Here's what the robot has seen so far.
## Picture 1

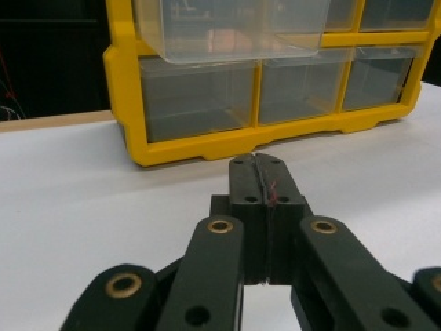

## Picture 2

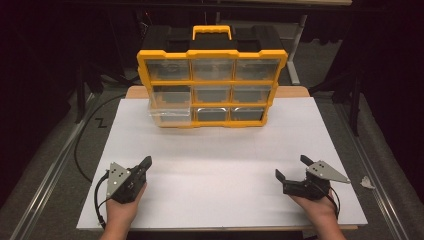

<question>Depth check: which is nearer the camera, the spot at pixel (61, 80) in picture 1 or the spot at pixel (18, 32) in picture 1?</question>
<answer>spot at pixel (18, 32) in picture 1</answer>
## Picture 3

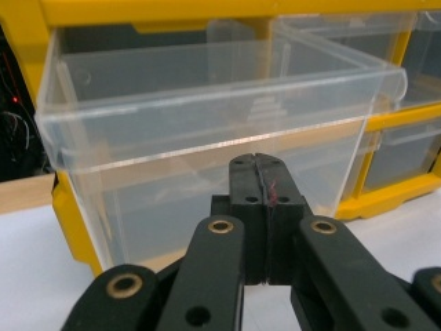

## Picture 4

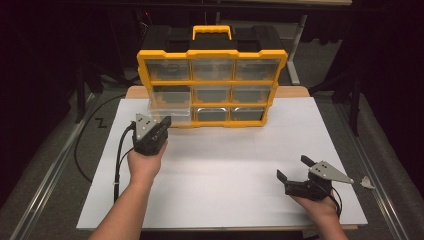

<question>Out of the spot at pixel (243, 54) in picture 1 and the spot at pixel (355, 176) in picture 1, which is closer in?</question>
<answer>spot at pixel (243, 54) in picture 1</answer>
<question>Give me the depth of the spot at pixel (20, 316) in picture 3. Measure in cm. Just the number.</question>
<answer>23.4</answer>
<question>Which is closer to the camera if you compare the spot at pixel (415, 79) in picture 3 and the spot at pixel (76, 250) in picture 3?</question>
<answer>spot at pixel (76, 250) in picture 3</answer>
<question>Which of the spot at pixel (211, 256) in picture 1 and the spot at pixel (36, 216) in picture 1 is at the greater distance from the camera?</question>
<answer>spot at pixel (36, 216) in picture 1</answer>
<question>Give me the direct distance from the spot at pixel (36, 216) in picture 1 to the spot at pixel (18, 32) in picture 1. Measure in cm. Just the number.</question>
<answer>91.5</answer>
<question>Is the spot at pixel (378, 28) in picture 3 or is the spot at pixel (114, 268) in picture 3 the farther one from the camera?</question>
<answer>spot at pixel (378, 28) in picture 3</answer>
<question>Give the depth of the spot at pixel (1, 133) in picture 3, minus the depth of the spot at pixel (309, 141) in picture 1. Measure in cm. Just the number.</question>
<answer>96.2</answer>
